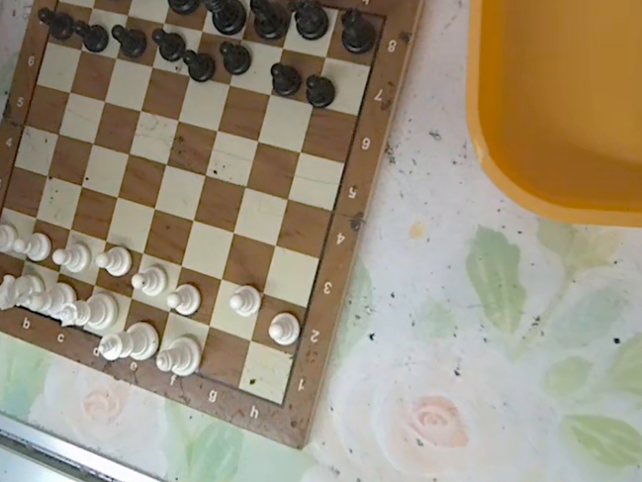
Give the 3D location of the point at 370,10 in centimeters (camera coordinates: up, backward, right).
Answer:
(11.8, -36.5, 2.5)

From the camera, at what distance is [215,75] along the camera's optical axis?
14.98 inches

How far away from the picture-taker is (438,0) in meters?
0.373

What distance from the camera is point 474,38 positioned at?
302 mm

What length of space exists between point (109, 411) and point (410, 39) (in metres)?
0.268

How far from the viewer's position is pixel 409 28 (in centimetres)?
36.0

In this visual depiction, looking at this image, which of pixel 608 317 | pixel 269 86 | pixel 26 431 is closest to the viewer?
pixel 608 317

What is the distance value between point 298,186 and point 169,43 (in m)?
0.108

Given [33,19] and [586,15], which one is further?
[33,19]

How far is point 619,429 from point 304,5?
0.841 feet

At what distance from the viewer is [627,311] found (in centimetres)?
34.4

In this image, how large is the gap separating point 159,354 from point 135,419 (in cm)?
7.1

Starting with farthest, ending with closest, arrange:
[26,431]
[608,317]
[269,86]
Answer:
[26,431], [269,86], [608,317]

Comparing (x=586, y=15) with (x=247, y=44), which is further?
(x=247, y=44)

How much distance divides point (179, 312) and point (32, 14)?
20.7cm

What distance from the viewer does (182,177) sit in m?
0.380

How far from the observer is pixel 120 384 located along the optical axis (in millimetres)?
396

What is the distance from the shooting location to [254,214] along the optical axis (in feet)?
1.212

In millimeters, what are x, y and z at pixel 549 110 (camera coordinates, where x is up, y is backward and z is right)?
(63, -354, 116)

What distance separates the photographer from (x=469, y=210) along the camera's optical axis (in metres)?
0.362

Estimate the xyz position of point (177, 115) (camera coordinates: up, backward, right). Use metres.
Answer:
(0.069, -0.384, -0.086)

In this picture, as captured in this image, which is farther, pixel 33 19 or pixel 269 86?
pixel 33 19

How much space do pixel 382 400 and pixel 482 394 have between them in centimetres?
5.2
